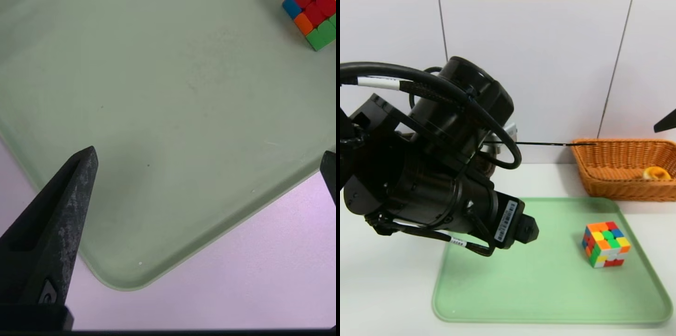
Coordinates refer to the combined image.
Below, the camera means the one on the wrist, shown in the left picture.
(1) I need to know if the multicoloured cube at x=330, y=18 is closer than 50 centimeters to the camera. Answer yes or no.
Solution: yes
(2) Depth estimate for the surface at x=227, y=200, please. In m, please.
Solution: Around 0.272 meters.
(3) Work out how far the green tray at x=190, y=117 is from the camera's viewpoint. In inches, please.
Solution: Somewhere near 10.6 inches.
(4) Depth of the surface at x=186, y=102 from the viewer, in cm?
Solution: Around 27.0 centimeters.
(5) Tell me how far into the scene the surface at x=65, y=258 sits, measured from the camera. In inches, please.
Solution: The depth is 3.5 inches.
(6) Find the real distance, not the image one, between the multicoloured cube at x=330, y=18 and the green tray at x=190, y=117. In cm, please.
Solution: Around 13.8 centimeters.
